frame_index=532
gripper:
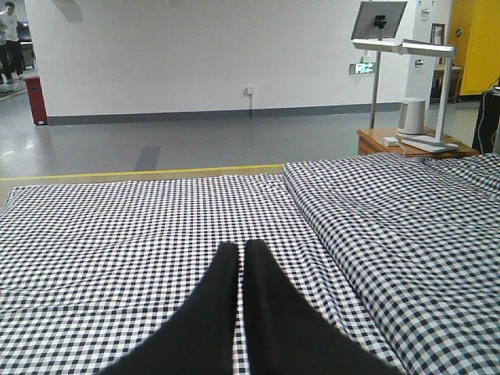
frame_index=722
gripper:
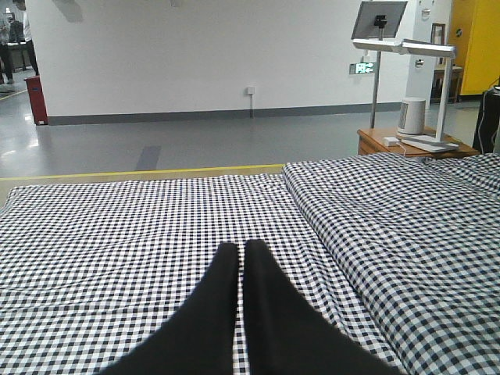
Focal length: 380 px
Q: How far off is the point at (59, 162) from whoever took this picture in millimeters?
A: 3277 millimetres
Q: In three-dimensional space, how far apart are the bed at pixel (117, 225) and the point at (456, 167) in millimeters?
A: 1187 millimetres
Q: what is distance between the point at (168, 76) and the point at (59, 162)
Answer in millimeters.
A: 1675 millimetres
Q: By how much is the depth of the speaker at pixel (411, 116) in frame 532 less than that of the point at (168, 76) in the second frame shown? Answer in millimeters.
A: 2499 millimetres
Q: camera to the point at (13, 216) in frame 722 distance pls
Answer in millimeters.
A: 1223 millimetres
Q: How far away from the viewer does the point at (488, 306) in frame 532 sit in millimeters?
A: 659 millimetres
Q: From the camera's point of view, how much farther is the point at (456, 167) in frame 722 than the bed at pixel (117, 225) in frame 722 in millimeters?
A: 277 millimetres
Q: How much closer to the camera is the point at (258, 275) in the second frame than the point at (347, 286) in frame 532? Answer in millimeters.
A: 751 millimetres
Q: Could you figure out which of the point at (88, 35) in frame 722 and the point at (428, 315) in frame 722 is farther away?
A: the point at (88, 35) in frame 722
